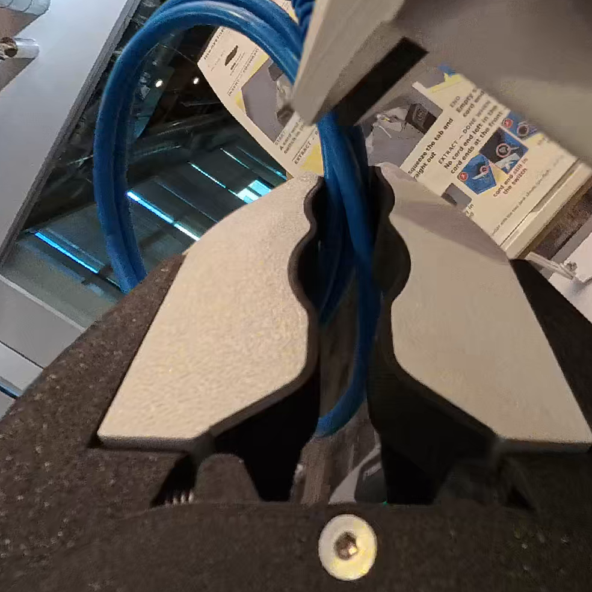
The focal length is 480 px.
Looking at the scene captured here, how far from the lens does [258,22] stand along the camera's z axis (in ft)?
0.37

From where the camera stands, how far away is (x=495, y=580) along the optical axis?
51 millimetres

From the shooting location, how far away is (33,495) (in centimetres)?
6.6

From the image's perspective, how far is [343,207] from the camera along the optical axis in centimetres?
11.8

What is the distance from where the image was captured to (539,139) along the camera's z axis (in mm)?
355

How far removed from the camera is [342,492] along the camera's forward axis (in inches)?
30.89

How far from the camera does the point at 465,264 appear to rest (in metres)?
0.09

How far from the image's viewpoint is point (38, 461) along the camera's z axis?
0.07 meters
